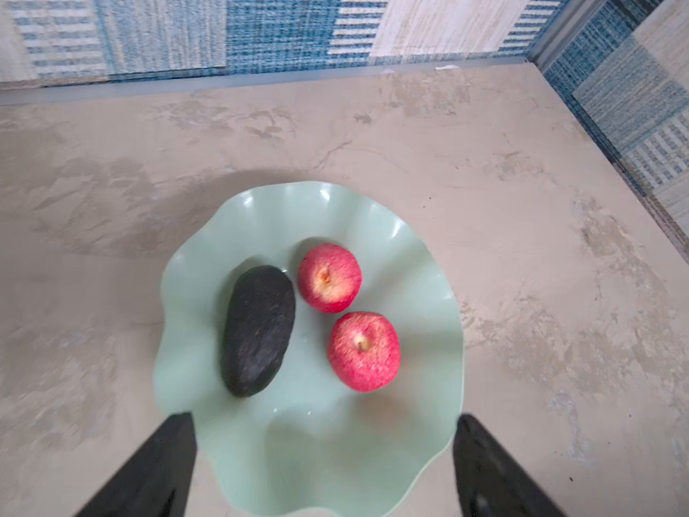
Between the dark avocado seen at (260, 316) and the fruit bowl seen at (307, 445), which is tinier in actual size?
the dark avocado
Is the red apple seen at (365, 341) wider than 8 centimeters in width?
no
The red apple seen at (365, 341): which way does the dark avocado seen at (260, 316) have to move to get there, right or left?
right
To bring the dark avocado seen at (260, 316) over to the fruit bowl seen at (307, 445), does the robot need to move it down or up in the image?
down
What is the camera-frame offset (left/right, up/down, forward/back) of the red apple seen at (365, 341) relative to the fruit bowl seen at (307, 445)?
right by 4.4 centimeters; up by 7.0 centimeters; forward by 1.0 centimeters
